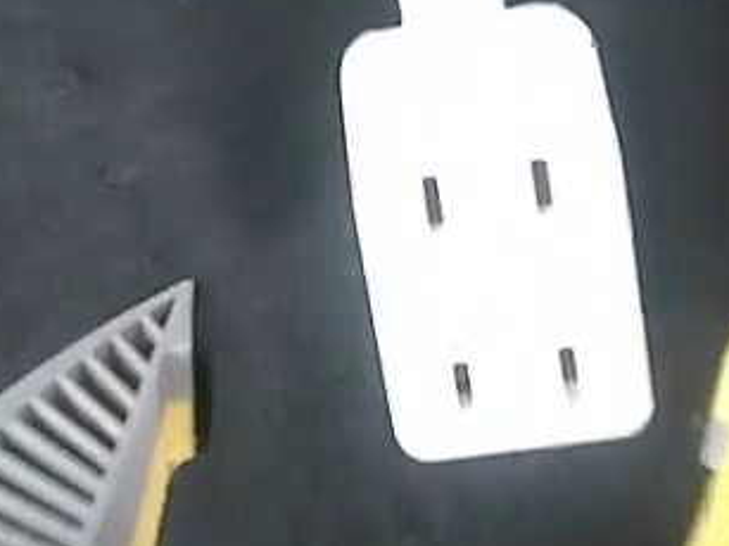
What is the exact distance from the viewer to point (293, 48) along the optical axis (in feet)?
0.427

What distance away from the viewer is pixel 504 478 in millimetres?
150

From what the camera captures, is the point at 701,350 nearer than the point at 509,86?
No

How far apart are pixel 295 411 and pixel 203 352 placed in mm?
15

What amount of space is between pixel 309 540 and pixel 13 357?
0.155ft

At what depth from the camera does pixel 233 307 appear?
5.56 inches

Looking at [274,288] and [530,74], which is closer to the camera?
[530,74]

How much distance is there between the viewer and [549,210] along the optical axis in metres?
0.117

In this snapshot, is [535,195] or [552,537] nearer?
[535,195]

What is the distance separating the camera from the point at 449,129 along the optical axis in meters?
0.115

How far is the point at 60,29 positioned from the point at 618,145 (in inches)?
2.77

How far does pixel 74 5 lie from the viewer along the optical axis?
0.127 metres

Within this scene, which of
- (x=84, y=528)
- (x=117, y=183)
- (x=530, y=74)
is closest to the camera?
(x=84, y=528)

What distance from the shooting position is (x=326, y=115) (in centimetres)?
13.3

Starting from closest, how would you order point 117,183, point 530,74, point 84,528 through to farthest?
point 84,528
point 530,74
point 117,183

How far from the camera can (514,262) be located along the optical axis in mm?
119

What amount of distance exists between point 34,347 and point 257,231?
34 millimetres

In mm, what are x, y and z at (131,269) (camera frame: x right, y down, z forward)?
(-30, 0, 139)

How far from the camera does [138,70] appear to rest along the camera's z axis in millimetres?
130

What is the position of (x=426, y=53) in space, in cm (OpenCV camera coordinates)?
(0.7, -2.3, 11.3)

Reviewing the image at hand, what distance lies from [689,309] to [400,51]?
55 mm

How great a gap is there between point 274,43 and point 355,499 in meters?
0.063

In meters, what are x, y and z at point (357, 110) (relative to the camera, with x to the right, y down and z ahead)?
(-0.001, -0.018, 0.116)
